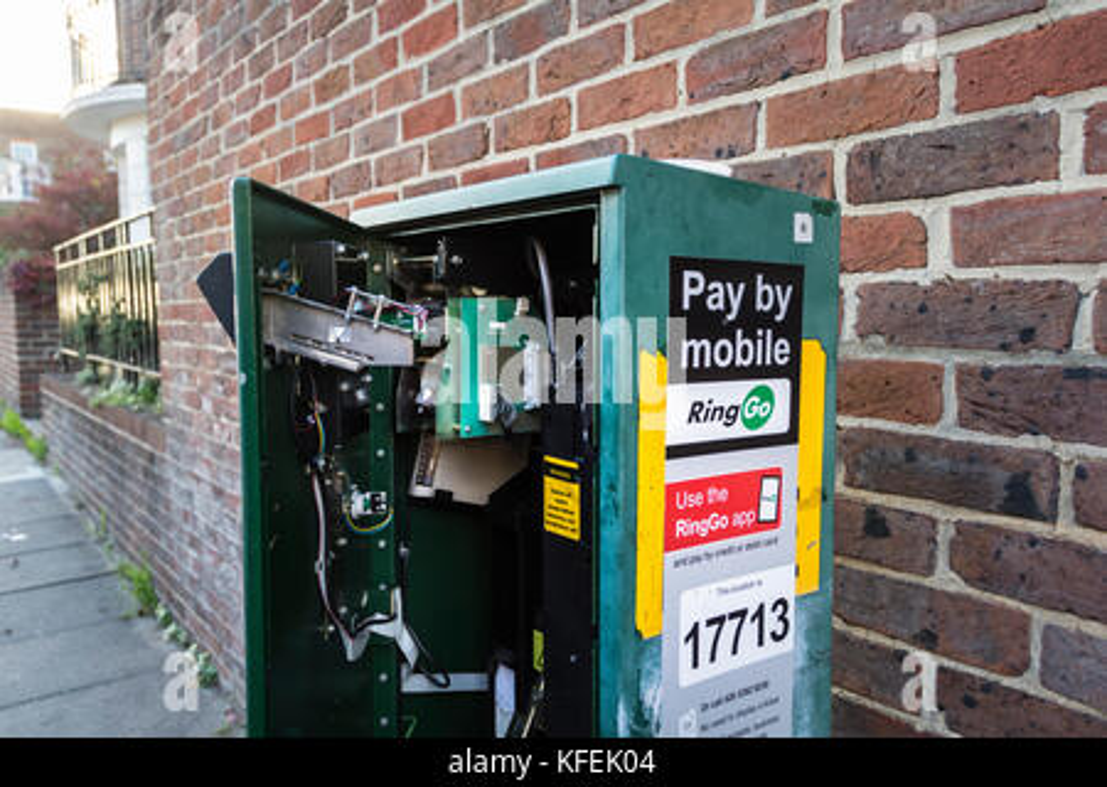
the pay by mobile sign z-depth: 1018 millimetres
point-to-point distance the pay by mobile sign at pixel (731, 500)–the surface at (857, 75): 467 millimetres
the red brick at pixel (970, 313) distance to camera: 1050 millimetres
depth reading for the surface at (1093, 625): 984 millimetres
how much farther the surface at (594, 23) is than the surface at (813, 520): 283 millimetres
the surface at (857, 75) depth from viewpoint: 1116 millimetres
